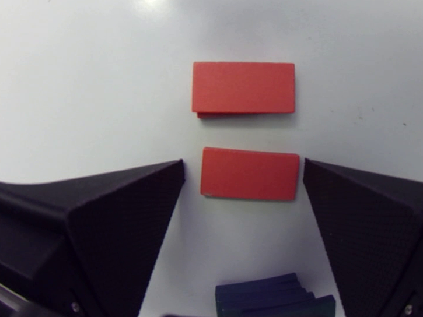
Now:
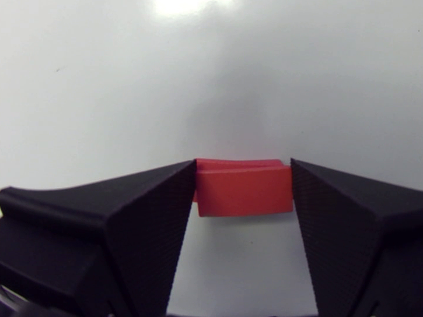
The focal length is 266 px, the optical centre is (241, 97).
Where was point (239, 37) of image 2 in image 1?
out of view
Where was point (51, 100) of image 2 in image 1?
[39, 30]
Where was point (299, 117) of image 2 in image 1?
[305, 22]
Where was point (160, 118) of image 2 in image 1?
[156, 28]
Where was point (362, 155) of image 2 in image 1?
[375, 65]
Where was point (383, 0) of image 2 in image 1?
out of view
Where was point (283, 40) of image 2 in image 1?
out of view
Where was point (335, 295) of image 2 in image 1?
on the gripper
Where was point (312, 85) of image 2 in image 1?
out of view
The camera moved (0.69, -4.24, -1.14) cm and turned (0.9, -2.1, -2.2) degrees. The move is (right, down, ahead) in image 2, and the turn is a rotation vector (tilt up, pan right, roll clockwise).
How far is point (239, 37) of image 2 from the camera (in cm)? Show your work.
Same point in image 1: out of view, so can't triangulate
Depth ≈ 13.4 cm
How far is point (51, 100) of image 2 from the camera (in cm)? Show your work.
Same point in image 1: (39, 30)
Lens distortion: too large to triangulate
Depth ≈ 13.1 cm
